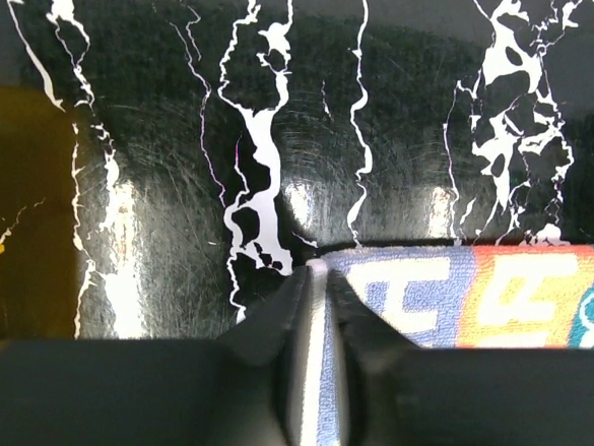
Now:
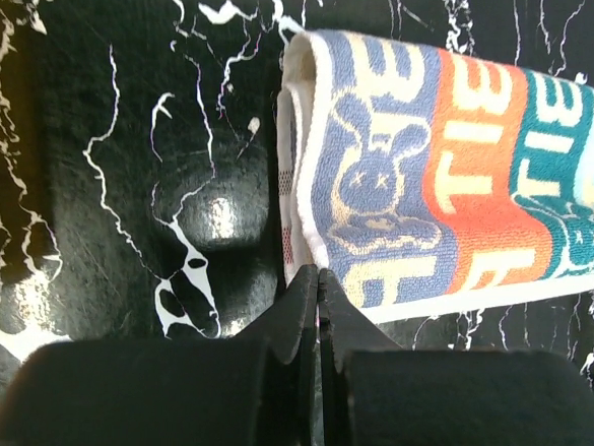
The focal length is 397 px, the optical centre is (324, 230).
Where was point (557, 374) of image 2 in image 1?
on the gripper
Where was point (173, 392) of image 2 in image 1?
on the gripper
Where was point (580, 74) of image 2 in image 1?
out of view
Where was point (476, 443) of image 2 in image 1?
on the gripper
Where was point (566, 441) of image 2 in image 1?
on the gripper
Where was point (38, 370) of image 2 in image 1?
on the gripper
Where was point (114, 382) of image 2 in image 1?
on the gripper
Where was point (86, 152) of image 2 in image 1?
out of view
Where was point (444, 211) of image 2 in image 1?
out of view
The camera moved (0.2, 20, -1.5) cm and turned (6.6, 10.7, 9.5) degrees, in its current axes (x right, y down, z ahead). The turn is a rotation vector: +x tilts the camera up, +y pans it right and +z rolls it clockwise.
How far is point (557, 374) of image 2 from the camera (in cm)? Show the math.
Match in image 1: it moves with the camera, so can't triangulate
Depth ≈ 3.3 cm
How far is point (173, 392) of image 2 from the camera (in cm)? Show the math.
Match in image 1: it moves with the camera, so can't triangulate
Depth ≈ 3.2 cm
